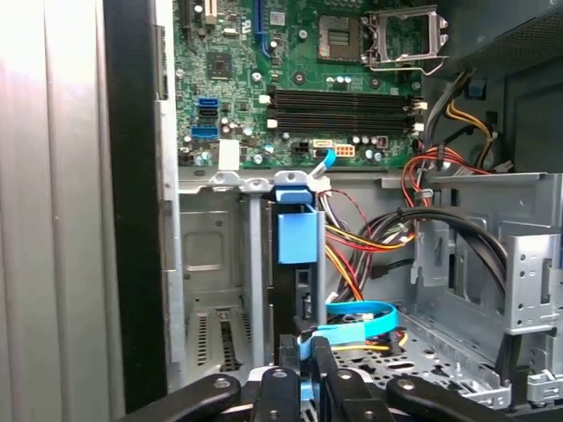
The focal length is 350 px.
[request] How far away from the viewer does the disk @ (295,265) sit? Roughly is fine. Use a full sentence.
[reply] From the viewpoint of this photo, the disk @ (295,265) is 19 cm away.
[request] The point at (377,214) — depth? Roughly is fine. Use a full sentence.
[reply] Relative to the camera, the point at (377,214) sits at a depth of 35 cm.
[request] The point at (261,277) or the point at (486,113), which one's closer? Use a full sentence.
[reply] Looking at the point at (486,113) and the point at (261,277), what sits nearer the lens is the point at (261,277).
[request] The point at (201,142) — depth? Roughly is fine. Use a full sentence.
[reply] The distance between the lens and the point at (201,142) is 30 cm.
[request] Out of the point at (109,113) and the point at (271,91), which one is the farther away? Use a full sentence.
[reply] Between the point at (109,113) and the point at (271,91), the object deeper in the scene is the point at (271,91).
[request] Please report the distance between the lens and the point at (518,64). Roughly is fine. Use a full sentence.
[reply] In this image, the depth of the point at (518,64) is roughly 32 cm.
